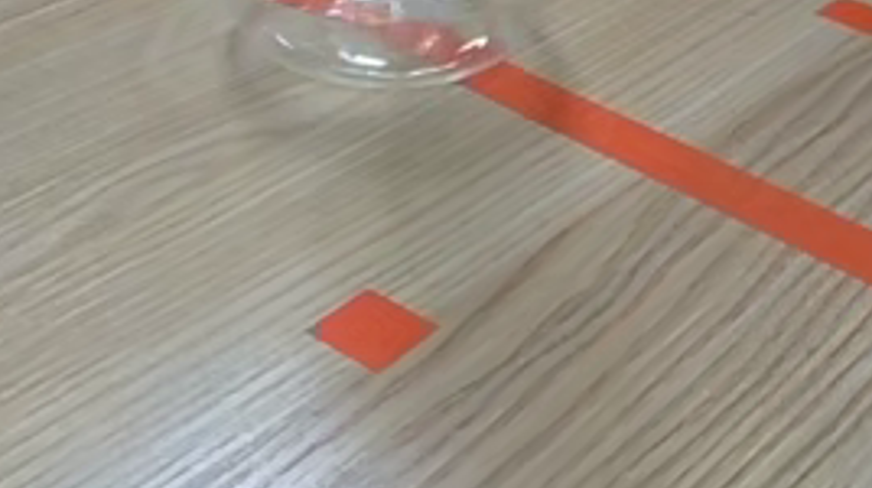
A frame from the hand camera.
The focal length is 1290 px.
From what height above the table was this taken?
The camera is 18.0 centimetres above the table.

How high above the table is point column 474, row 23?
Relative to the table, the height of point column 474, row 23 is 2.4 centimetres.

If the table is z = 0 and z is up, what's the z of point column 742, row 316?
Measured up from the table, point column 742, row 316 is at 0.0 centimetres.

